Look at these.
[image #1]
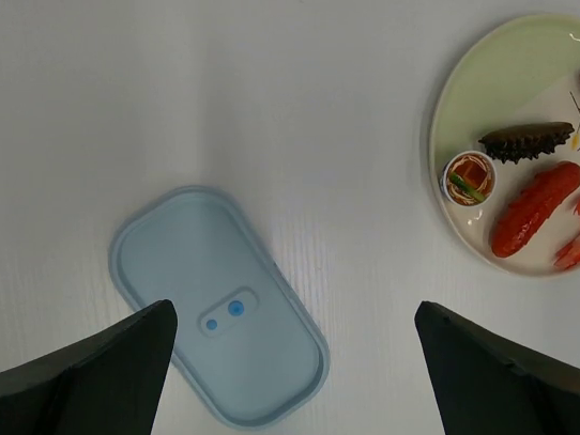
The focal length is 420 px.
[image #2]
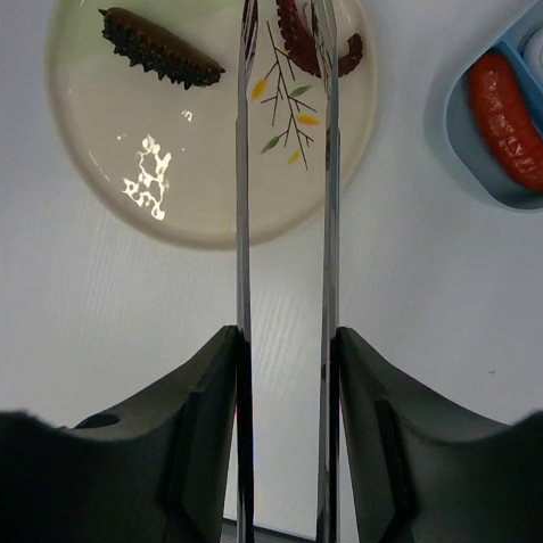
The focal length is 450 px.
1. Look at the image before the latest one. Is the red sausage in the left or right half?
right
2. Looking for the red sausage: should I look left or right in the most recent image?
right
